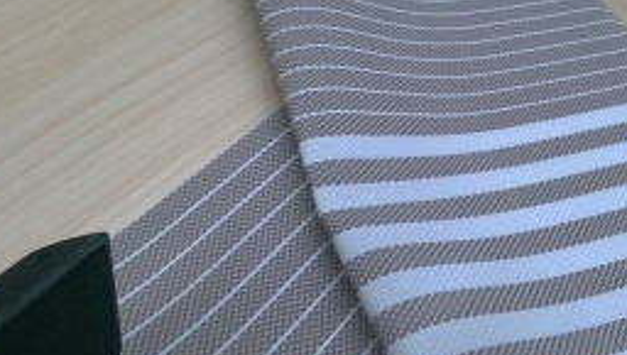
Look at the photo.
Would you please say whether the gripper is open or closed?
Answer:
I'm afraid I can't tell, because only one dark part is visible at the lower left edge.
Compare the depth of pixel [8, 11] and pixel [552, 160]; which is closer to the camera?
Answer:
pixel [552, 160]
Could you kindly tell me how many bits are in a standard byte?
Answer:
Eight bits
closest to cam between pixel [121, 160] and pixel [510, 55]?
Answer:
pixel [121, 160]
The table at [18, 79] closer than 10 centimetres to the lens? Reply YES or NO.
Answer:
NO
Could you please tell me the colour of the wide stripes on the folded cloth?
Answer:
White, with a slight bluish tint
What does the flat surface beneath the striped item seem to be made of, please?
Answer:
It seems to be made of light wood, or a material with a wood-grain finish.
